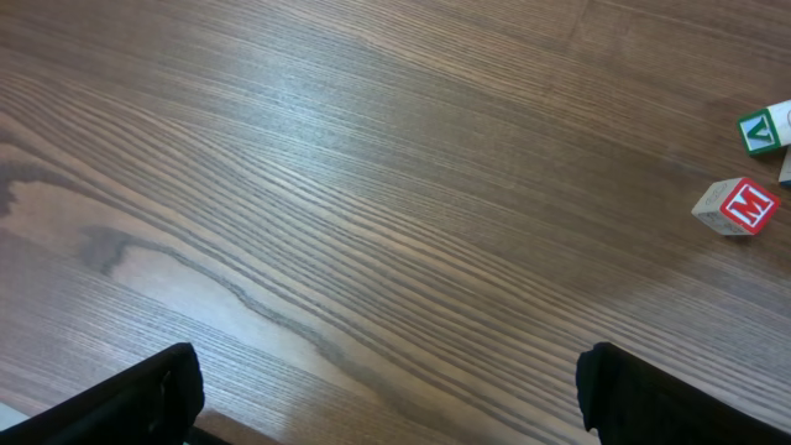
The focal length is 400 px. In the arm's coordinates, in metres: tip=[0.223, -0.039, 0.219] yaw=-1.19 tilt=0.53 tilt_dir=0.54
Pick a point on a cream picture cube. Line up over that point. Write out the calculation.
Cream picture cube: pixel (734, 209)
Where the gripper would land: (421, 284)
Error right in the picture ≈ 0.217 m
Error up in the picture ≈ 0.058 m
Picture right, in the arm's axes = (cos(yaw), sin(yaw)) = (cos(-1.19), sin(-1.19)) = (0.372, -0.928)
Picture up, in the arm's axes = (-sin(yaw), cos(yaw)) = (0.928, 0.372)
Move = error right × picture right + error up × picture up = 0.217 × (0.372, -0.928) + 0.058 × (0.928, 0.372) = (0.135, -0.180) m
Goal = tip + move = (0.223, -0.039) + (0.135, -0.180) = (0.358, -0.219) m
Length of the move = √(0.135² + (-0.180)²) = 0.225 m
Lined up before moving (within 0.02 m)? 0.225 ≥ 0.02, so no
